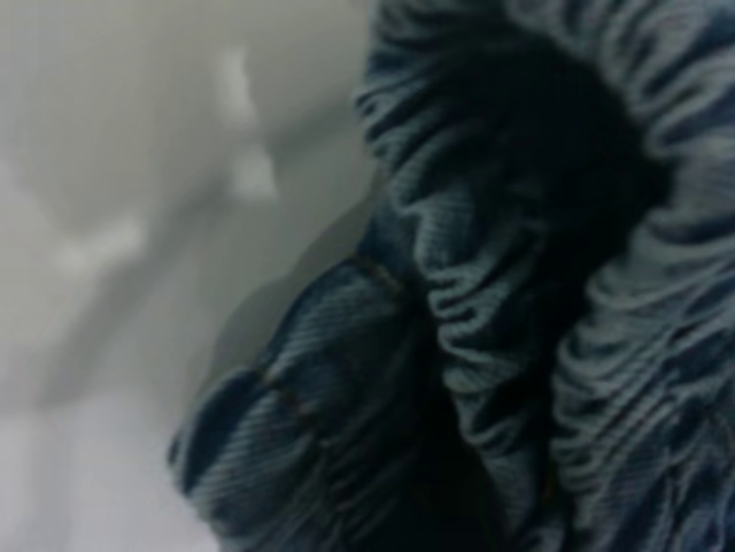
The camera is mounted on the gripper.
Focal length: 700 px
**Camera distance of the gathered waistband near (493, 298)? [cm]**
It's roughly 9.5 cm from the lens.

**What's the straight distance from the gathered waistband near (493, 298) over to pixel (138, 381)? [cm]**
Just about 5.8 cm.

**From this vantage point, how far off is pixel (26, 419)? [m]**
Depth: 0.106 m.

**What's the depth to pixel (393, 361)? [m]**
Looks like 0.107 m.

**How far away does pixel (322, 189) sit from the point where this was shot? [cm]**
That's 12.0 cm.

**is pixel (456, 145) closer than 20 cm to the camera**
yes

